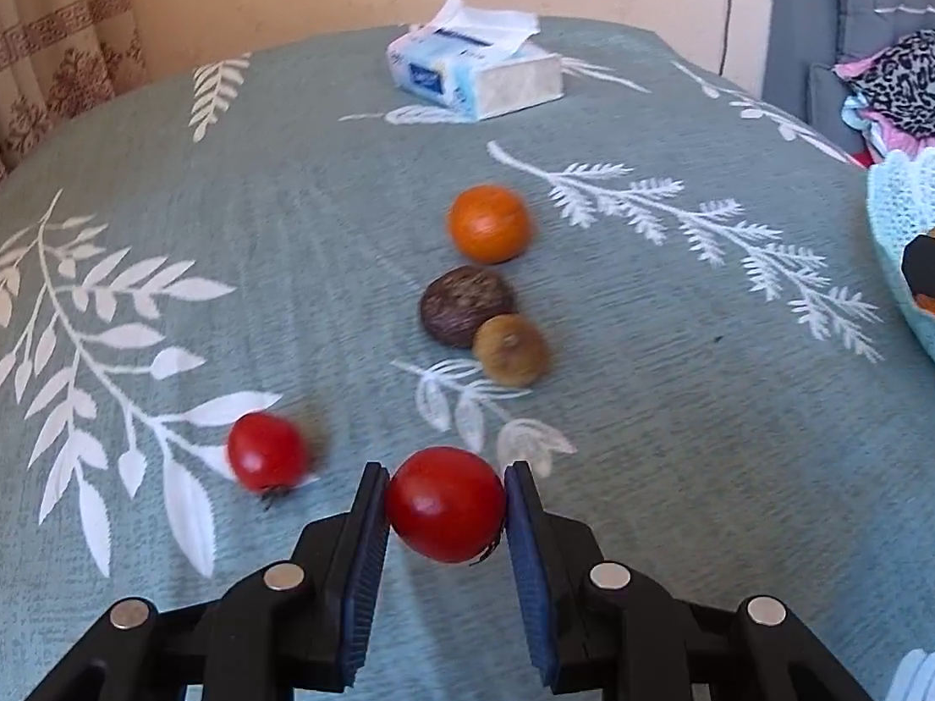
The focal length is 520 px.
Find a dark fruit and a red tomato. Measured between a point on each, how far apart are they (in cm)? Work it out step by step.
Dark fruit: at (468, 295), depth: about 20.7 cm
Red tomato: at (444, 502), depth: about 10.5 cm
Offset in the image plane: about 5.3 cm
Depth offset = 20.7 - 10.5 = 10.2 cm
Straight-line distance = sqrt(offset in the image plane^2 + depth offset^2) = sqrt(5.3^2 + 10.2^2) = 11.5 cm
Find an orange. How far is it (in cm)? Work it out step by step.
Location: (486, 219)
Edges: (473, 187), (506, 260)
Size in the image = sqrt((506 - 473)^2 + (260 - 187)^2) = 80 px
Physical size: about 3.9 cm
Distance from the camera = focal length * physical size / size in the image = 520 * 3.9 / 80 = 25.4 cm
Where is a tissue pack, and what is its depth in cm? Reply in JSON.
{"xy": [449, 66], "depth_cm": 35.4}
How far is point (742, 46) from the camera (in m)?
1.19
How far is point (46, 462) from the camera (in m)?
0.18
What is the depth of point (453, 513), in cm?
10.5
